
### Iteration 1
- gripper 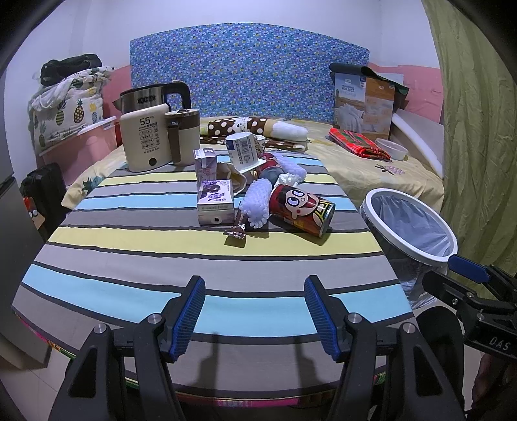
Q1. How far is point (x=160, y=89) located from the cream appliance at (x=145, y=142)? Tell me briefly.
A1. Straight-line distance, point (x=160, y=89) to the cream appliance at (x=145, y=142): 14.0 cm.

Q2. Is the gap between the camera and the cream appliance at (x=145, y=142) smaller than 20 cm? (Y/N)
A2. N

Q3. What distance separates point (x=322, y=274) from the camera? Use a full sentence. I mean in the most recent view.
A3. The z-distance from the camera to point (x=322, y=274) is 21.5 cm.

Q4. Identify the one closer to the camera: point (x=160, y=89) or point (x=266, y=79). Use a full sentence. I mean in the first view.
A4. From the camera's viewpoint, the closer of point (x=160, y=89) and point (x=266, y=79) is point (x=160, y=89).


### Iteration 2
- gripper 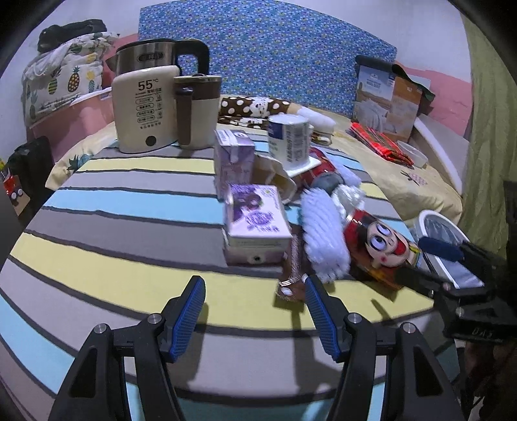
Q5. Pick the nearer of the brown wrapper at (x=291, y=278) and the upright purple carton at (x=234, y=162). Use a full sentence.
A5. The nearer to the camera, of the brown wrapper at (x=291, y=278) and the upright purple carton at (x=234, y=162), is the brown wrapper.

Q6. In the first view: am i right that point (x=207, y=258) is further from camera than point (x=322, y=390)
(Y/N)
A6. Y

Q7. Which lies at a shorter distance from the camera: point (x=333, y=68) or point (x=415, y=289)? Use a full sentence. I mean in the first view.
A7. When point (x=333, y=68) and point (x=415, y=289) are compared by distance to the camera, the closer is point (x=415, y=289).

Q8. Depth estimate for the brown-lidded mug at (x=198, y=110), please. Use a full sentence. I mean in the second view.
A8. The brown-lidded mug at (x=198, y=110) lies at roughly 27.2 cm from the camera.

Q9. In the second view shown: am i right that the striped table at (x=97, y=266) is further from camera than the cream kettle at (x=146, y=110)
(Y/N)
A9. N

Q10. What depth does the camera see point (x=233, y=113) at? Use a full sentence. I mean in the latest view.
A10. The distance between the lens and point (x=233, y=113) is 66.1 cm.

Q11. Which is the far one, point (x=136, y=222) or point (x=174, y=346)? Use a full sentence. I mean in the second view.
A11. Out of point (x=136, y=222) and point (x=174, y=346), the one further from the camera is point (x=136, y=222).

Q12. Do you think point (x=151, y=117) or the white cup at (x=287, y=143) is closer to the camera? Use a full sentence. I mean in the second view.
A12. Of point (x=151, y=117) and the white cup at (x=287, y=143), the lower depth value goes to the white cup at (x=287, y=143).

